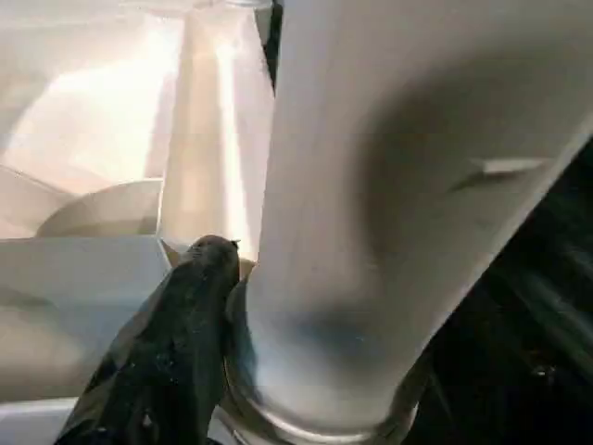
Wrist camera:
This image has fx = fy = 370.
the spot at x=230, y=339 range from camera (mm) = 83
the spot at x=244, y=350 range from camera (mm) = 80
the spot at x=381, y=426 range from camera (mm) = 82
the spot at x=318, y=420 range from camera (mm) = 79
